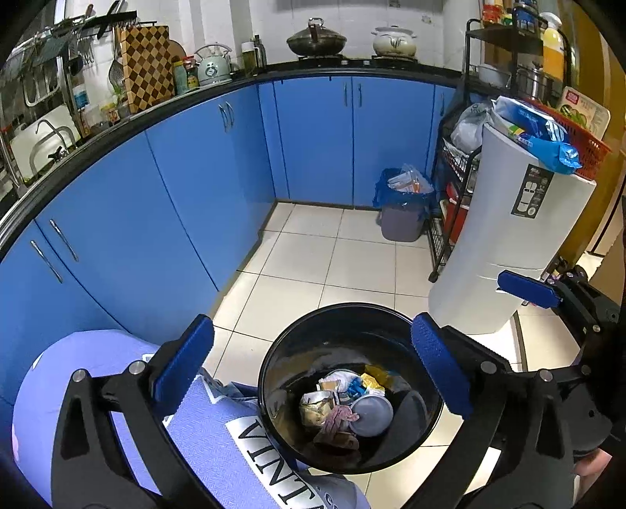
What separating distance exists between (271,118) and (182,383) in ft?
4.060

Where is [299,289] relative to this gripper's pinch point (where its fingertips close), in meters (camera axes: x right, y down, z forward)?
(-0.051, 0.121, 0.864)

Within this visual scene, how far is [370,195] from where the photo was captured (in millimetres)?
1256

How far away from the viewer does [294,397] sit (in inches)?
14.81

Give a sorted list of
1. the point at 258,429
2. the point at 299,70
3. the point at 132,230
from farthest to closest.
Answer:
the point at 299,70 → the point at 132,230 → the point at 258,429

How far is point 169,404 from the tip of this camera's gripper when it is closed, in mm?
88

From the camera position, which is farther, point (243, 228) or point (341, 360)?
point (243, 228)

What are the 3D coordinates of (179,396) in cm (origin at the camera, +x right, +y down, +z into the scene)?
(-5.0, 5.4, 6.8)

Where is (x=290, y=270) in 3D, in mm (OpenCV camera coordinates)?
(-98, 82, 1076)

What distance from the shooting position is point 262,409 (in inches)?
8.31

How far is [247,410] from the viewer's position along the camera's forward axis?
176 mm

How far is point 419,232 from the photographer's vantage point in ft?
3.633

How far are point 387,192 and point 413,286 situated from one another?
0.423 meters

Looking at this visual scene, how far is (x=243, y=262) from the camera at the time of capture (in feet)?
3.700

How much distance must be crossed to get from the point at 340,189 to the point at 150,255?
1.004 metres

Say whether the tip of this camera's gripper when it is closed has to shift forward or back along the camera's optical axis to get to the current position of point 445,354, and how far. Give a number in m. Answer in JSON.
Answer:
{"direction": "back", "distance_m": 0.056}

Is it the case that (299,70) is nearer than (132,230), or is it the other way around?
(132,230)

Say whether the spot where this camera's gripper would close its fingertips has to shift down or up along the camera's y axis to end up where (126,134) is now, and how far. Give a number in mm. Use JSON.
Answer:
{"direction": "up", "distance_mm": 320}

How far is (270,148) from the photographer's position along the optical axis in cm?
119.5

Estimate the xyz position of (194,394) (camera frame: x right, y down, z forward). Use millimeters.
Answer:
(-108, 130, 173)

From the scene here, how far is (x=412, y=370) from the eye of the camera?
1.044ft

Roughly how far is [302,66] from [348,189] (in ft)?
2.541

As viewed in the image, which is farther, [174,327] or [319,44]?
[319,44]

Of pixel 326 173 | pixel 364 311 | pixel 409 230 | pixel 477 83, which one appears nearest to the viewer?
pixel 364 311

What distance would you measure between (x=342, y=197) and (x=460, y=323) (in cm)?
89.5

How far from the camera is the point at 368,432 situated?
1.115 ft

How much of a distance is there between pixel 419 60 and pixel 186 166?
140.5cm
